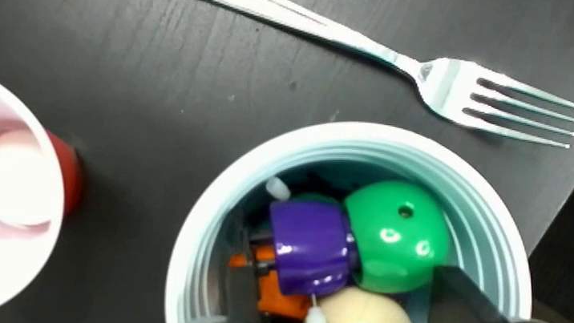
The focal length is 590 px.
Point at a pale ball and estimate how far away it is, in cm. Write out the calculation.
Position in the image: (16, 179)
Opposite edges: (10, 130), (26, 226)
Span in pixels = √((26 − 10)² + (226 − 130)²) = 97 px
Actual span ≈ 4.2 cm
Depth = focal length × actual span ÷ span in pixels = 590 × 4.2 ÷ 97 = 25.5 cm
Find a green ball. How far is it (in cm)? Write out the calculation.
Position in the image: (398, 236)
Opposite edges: (390, 180), (408, 291)
Span in pixels = √((408 − 390)² + (291 − 180)²) = 112 px
Actual span ≈ 3.2 cm
Depth = focal length × actual span ÷ span in pixels = 590 × 3.2 ÷ 112 = 16.9 cm
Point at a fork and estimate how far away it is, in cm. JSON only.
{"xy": [326, 25], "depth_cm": 26.2}
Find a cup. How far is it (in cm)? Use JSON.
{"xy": [351, 133], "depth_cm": 15.6}
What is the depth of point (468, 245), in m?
0.164
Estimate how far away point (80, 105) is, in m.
0.270
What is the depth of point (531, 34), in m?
0.263
